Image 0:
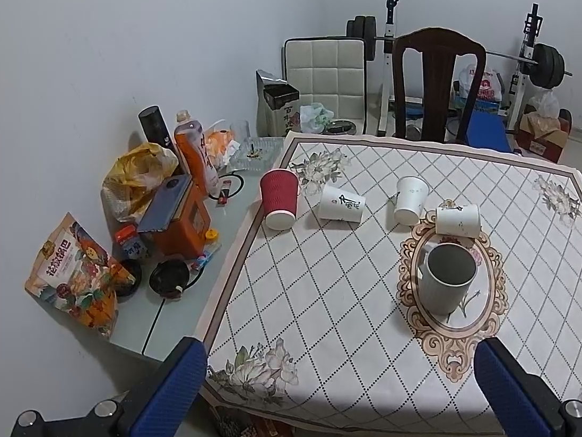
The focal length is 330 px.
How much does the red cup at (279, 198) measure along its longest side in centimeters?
about 13.7 cm

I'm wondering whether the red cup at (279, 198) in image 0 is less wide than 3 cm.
no

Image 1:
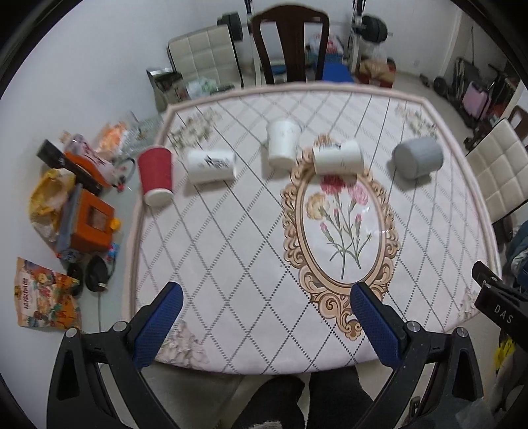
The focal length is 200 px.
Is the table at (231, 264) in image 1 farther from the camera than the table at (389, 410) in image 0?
no

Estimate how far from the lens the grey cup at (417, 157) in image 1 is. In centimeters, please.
about 29.9 cm

